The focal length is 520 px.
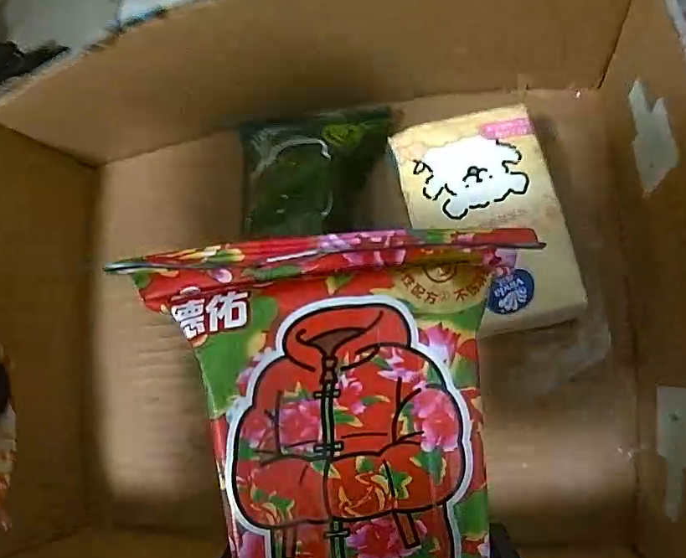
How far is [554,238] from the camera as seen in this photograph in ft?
0.624

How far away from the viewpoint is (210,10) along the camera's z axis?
195mm

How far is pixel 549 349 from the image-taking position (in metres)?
0.225

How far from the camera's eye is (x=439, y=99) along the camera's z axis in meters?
0.266

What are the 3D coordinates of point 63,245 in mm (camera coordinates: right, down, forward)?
(-175, -30, 293)

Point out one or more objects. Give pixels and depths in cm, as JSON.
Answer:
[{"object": "red floral packet", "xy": [349, 445], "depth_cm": 9.3}, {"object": "tissue pack", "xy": [483, 185], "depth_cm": 20.0}, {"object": "green packet", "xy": [316, 168], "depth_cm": 23.0}]

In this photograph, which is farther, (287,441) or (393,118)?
(393,118)

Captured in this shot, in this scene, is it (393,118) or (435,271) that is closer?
(435,271)

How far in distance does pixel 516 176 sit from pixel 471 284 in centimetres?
11.3

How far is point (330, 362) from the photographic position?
97 mm

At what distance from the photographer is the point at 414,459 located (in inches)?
3.66

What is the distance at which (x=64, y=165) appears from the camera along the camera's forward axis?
29.5cm

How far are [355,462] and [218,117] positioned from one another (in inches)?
9.48

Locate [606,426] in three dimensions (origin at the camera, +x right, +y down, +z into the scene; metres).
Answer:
(0.123, 0.063, 0.210)

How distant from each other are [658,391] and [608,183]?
0.107m

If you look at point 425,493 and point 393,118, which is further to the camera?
point 393,118

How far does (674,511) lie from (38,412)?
1.062 feet

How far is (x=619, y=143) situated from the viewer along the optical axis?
222 millimetres
